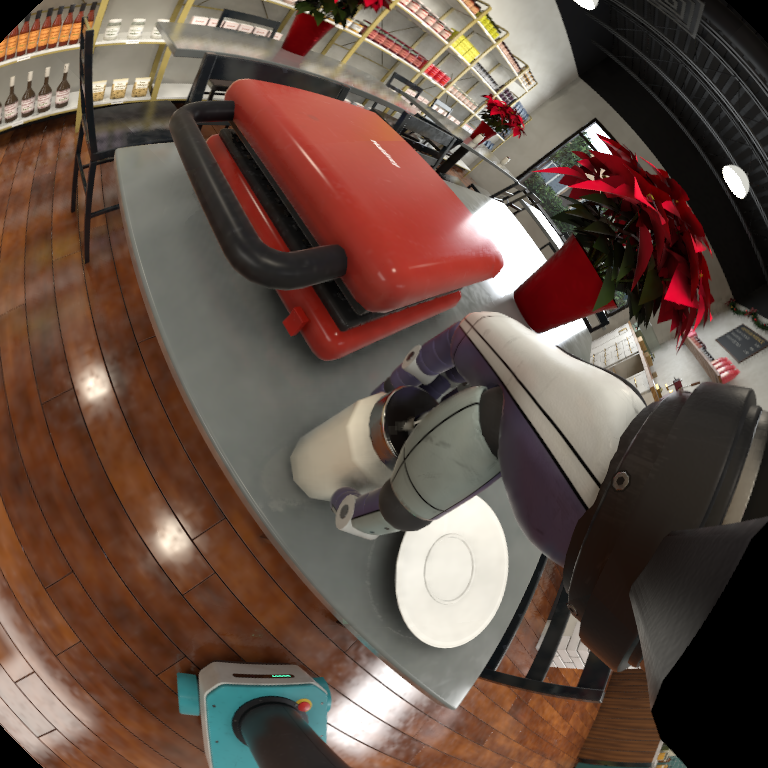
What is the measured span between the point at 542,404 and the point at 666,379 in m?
4.42

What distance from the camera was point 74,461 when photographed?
0.53 m

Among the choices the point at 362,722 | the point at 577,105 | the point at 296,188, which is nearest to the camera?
the point at 296,188

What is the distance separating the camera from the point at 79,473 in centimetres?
52.8

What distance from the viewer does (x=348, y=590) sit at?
19.0 centimetres

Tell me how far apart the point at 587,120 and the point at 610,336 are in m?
3.56

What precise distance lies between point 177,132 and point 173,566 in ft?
3.05

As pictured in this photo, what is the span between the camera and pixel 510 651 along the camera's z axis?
112.9cm

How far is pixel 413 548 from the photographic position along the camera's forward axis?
8.67 inches

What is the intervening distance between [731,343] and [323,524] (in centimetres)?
462.0

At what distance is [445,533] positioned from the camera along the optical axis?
254mm

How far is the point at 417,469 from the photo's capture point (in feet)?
0.29

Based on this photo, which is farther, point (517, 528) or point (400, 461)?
point (517, 528)

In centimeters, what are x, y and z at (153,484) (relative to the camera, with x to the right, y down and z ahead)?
(-64.3, 28.0, 66.5)

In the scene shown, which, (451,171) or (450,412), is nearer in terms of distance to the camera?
(450,412)

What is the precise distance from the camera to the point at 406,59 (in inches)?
60.93

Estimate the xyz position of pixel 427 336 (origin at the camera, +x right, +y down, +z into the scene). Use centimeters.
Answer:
(5.1, -5.6, 36.1)

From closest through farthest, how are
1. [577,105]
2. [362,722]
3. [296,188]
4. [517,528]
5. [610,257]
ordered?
1. [296,188]
2. [517,528]
3. [610,257]
4. [362,722]
5. [577,105]

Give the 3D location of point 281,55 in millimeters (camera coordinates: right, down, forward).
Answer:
(-365, -1170, 606)

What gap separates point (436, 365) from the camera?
0.15 meters

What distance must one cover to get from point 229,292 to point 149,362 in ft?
2.68

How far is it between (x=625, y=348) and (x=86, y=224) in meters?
4.69

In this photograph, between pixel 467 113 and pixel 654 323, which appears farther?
pixel 654 323
